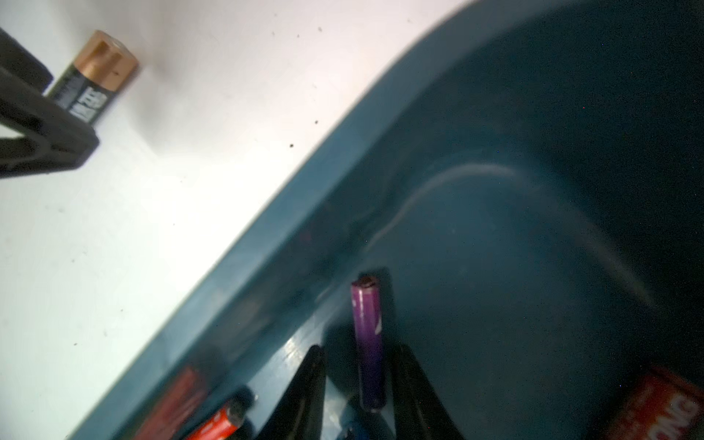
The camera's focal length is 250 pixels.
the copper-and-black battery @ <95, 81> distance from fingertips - 14.0 cm
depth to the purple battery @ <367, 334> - 8.9 cm
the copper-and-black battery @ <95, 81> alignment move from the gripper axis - 9.9 cm left; 9.0 cm up
